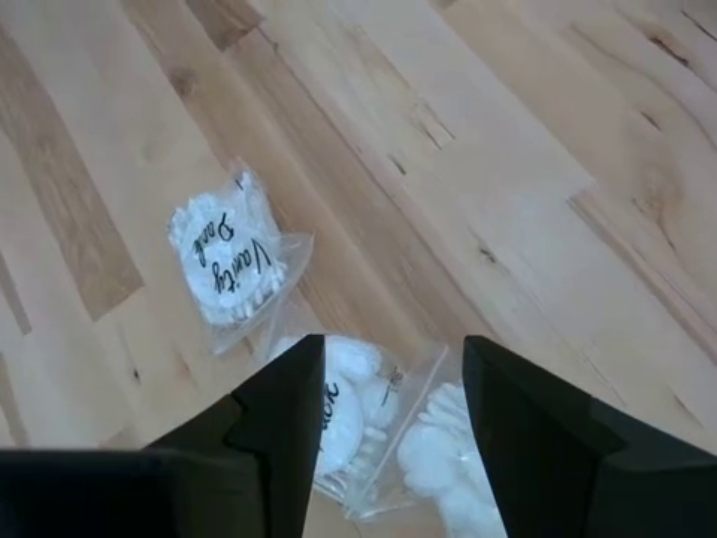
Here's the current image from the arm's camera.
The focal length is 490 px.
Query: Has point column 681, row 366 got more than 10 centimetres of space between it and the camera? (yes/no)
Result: yes
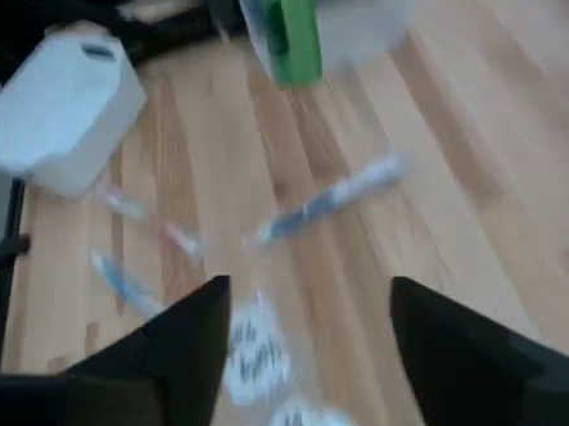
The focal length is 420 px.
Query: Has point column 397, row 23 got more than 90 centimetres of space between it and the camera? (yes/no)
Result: no
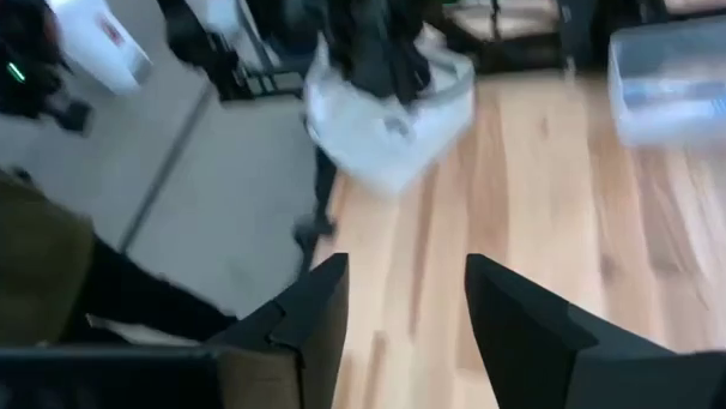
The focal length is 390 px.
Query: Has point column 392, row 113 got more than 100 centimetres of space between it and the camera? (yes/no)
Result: no
